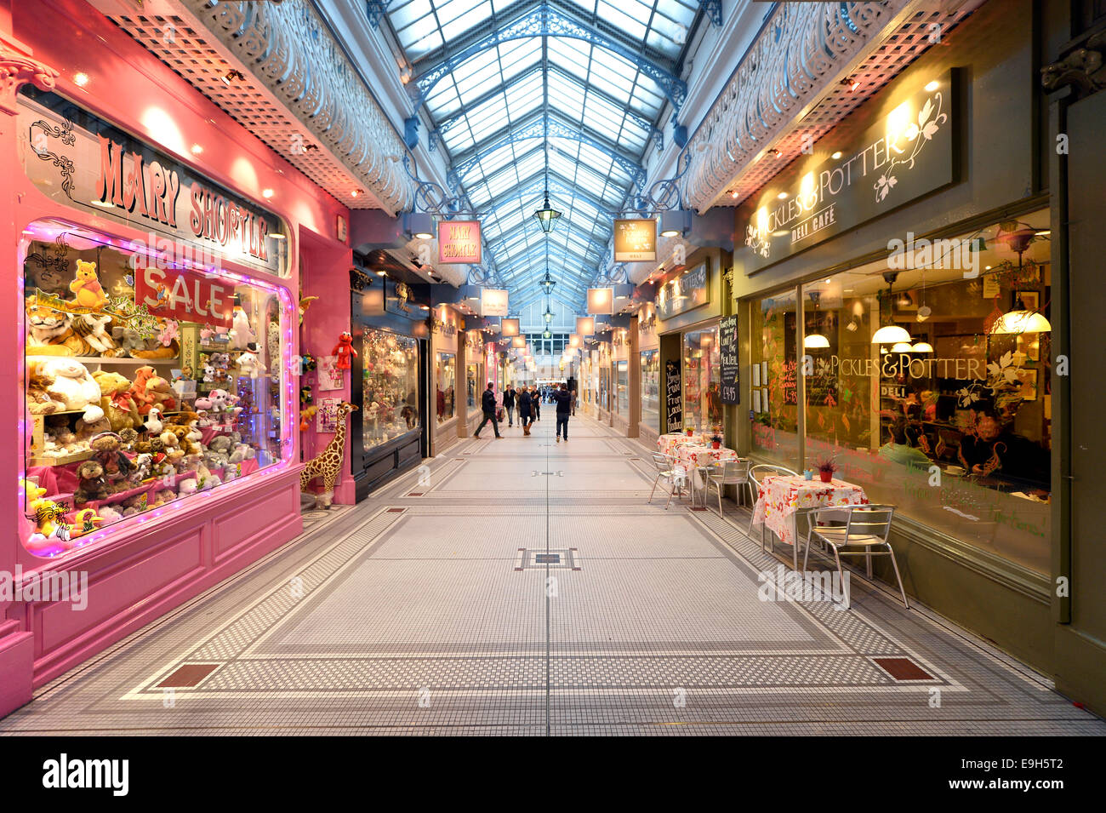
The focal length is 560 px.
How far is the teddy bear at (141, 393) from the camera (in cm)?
396.9
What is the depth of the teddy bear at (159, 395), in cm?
413.7
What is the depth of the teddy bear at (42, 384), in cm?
312.1
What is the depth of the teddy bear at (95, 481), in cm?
348.4
